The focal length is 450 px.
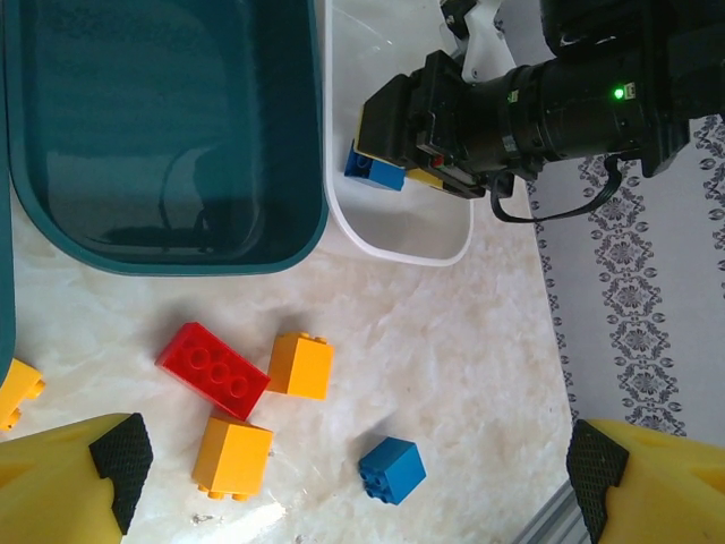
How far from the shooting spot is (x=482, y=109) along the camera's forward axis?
0.266 metres

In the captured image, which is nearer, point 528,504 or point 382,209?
point 382,209

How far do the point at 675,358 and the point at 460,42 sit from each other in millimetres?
499

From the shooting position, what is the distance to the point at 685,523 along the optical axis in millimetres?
62

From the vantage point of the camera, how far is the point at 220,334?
30.0cm

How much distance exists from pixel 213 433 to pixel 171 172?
0.168 metres

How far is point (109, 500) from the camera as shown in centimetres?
8.1

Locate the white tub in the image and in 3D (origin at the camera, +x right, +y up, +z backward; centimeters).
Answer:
[392,228], at (3.4, 4.4, -41.1)

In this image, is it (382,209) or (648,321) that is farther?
(648,321)

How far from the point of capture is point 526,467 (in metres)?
0.515

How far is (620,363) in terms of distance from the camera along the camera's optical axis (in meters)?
0.614

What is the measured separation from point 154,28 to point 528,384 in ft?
1.688

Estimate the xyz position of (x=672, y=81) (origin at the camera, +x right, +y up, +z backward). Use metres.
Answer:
(0.136, 0.084, -0.189)

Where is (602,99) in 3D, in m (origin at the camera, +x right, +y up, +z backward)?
(0.121, 0.086, -0.216)

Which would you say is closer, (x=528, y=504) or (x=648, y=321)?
(x=528, y=504)

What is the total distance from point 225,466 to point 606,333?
562 millimetres

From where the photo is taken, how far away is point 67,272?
0.247 meters

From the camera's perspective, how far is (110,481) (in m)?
0.081
